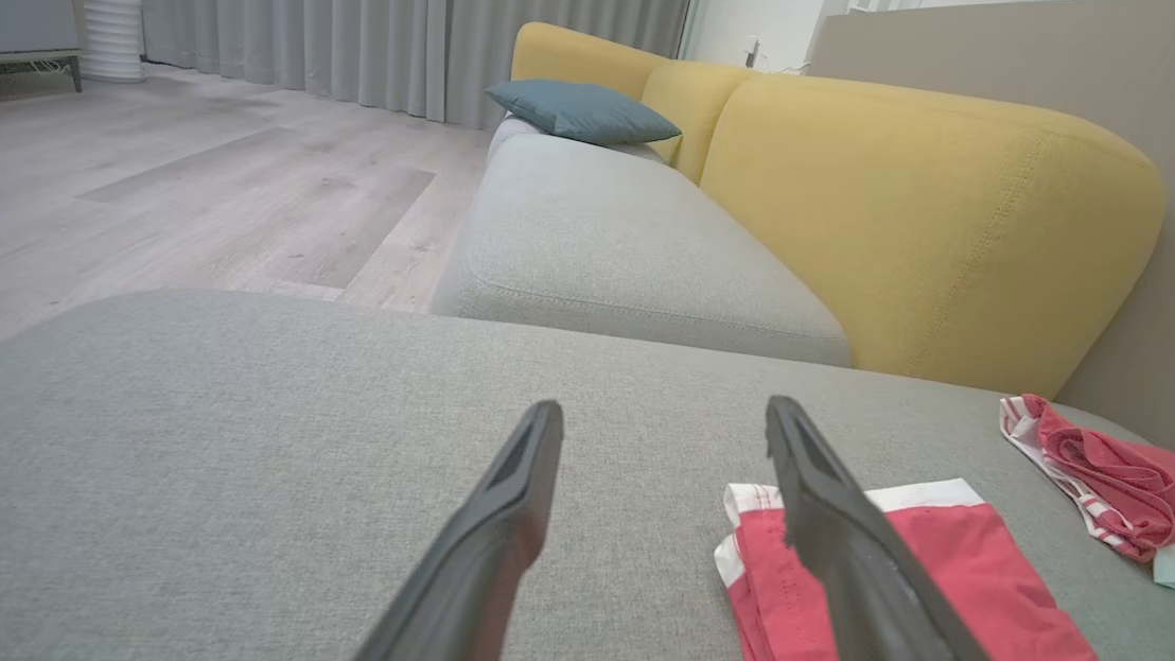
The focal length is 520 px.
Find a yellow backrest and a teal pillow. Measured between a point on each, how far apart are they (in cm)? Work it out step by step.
Yellow backrest: pixel (960, 212), depth ~ 64.1 cm
Teal pillow: pixel (582, 111), depth ~ 156.1 cm
Difference in the image plane ~ 84.7 cm
Depth difference = 156.1 - 64.1 = 92.0 cm
Distance = sqrt(difference in the image plane**2 + depth difference**2) = sqrt(84.7**2 + 92.0**2) = 125.1 cm
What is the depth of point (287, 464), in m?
0.243
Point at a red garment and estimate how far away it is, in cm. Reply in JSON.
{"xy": [1172, 502], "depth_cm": 34.0}
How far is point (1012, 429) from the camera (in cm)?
44.9
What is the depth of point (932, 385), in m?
0.545
